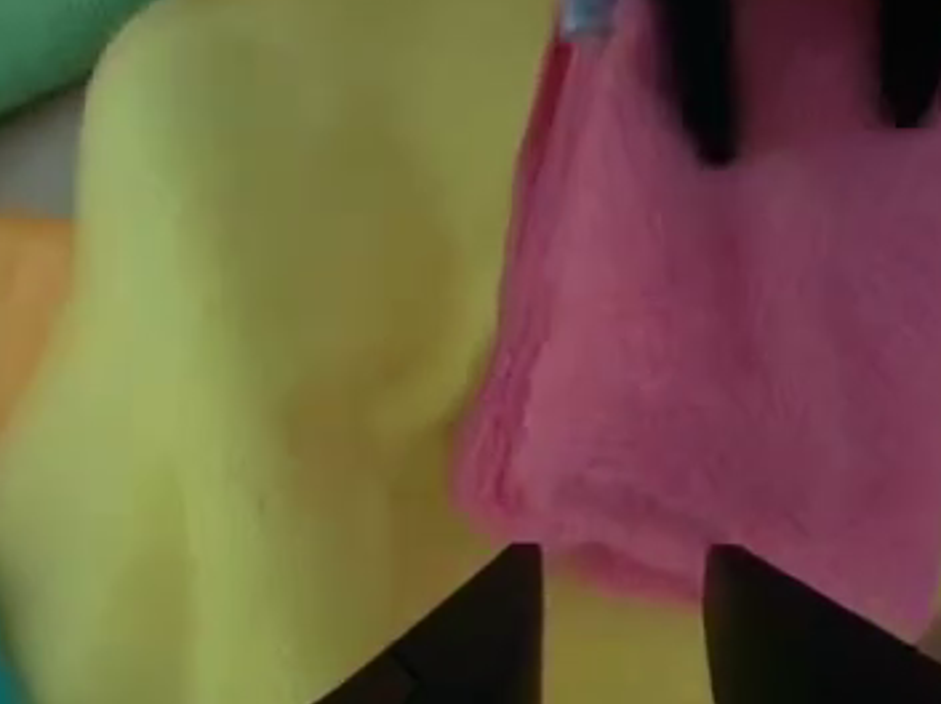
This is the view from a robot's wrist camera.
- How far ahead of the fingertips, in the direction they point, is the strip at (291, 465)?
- roughly 4.2 centimeters
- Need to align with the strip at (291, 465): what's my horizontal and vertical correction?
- 5.7 centimeters to the left, 0.1 centimeters up
